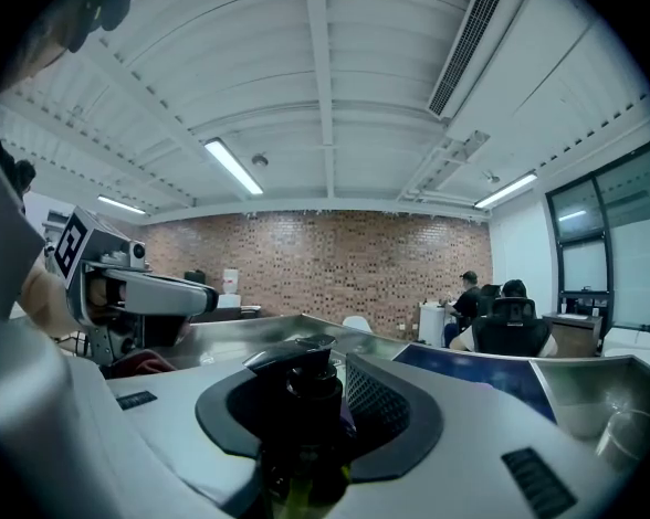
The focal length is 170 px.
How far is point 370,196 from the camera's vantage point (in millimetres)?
3949

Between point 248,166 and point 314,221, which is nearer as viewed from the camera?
point 248,166

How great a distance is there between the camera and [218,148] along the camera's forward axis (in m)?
1.79

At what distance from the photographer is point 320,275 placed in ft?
12.55

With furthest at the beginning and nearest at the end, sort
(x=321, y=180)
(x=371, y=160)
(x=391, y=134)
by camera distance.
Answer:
(x=321, y=180), (x=371, y=160), (x=391, y=134)

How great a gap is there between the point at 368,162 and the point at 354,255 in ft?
6.50

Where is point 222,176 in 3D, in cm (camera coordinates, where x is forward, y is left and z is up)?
(300.2, 212.8, 179.2)

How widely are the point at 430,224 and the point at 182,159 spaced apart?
5.83 m

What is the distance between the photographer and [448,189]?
3436mm

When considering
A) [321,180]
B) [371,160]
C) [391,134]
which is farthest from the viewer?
[321,180]

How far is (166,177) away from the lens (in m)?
2.90

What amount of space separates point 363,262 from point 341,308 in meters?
1.18

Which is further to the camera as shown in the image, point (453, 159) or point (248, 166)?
point (248, 166)

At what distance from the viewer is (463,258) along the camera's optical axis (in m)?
3.78

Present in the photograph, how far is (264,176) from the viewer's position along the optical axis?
3.43 metres

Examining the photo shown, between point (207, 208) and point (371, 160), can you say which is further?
point (207, 208)

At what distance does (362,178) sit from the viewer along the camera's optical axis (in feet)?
11.43

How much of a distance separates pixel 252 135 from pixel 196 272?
3.50m

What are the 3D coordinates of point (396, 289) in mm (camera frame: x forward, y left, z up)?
(3732, -1661, -696)

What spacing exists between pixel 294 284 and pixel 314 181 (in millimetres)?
2430

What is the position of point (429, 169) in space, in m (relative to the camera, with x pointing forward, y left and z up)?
(2.523, -1.832, 1.576)

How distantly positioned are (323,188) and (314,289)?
2.47 metres

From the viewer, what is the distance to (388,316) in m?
3.67
